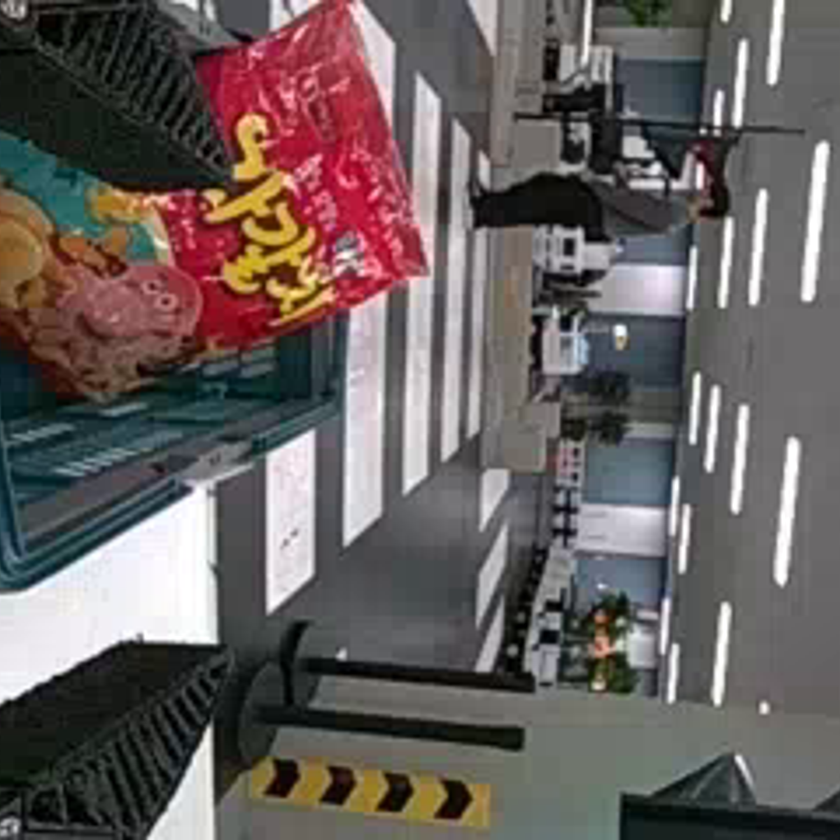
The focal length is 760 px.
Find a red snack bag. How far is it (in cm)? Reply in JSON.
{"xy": [299, 239], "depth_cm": 40.5}
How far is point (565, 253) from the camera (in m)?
9.11
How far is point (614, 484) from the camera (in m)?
14.23
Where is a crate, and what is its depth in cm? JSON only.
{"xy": [61, 467], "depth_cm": 31.4}
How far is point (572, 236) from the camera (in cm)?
908.5
